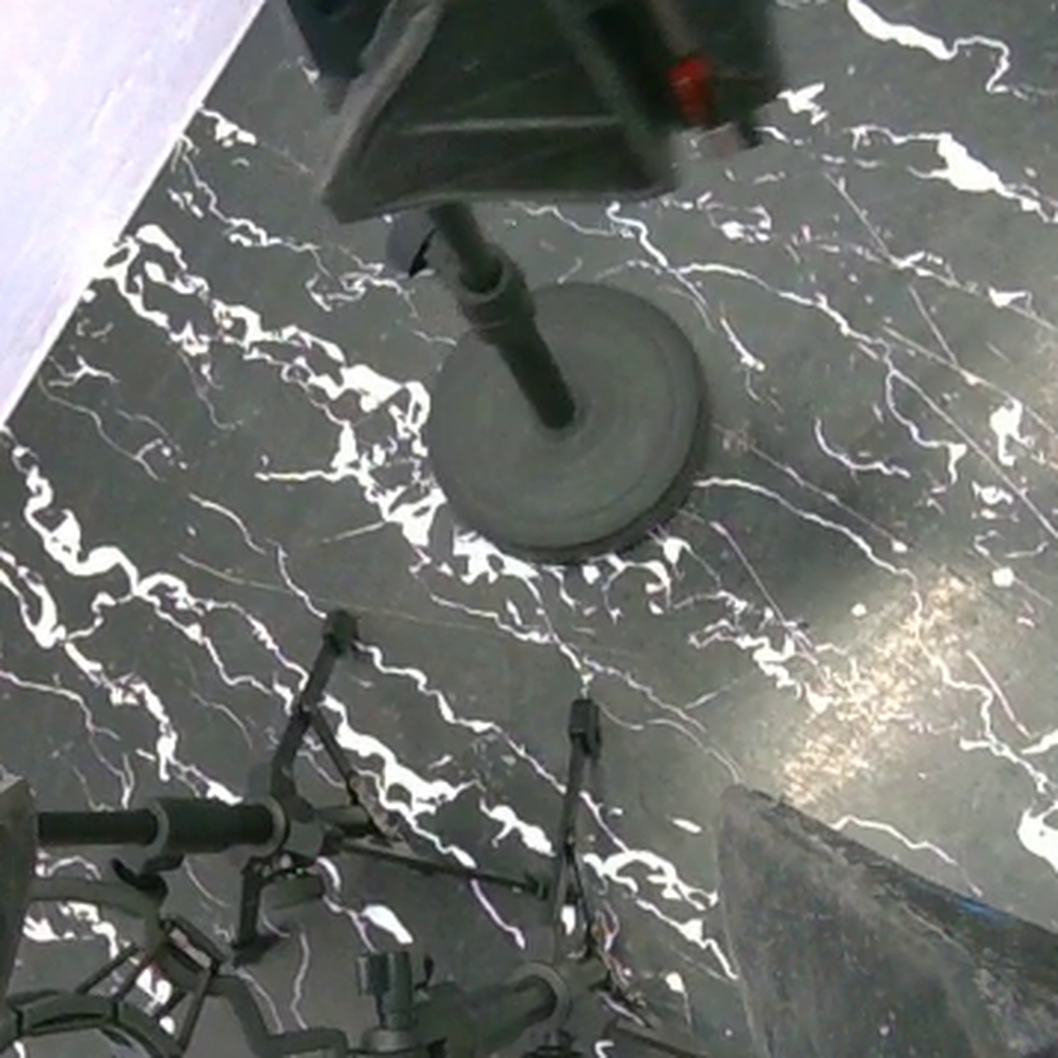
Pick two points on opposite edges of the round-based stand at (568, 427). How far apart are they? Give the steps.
Real size: about 11.4 cm
Edges: (450, 505), (691, 348)
Apparent size = sqrt((691 - 450)^2 + (505 - 348)^2) = 288 px
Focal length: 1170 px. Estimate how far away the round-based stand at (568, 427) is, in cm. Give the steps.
Depth = focal length * real size / apparent size = 1170 * 11.4 / 288 = 46.3 cm
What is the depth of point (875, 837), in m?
0.418
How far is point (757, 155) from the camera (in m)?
0.464
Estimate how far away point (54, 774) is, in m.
0.584
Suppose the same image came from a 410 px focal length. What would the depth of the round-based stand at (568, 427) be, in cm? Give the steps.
Depth = focal length * real size / apparent size = 410 * 11.4 / 288 = 16.2 cm
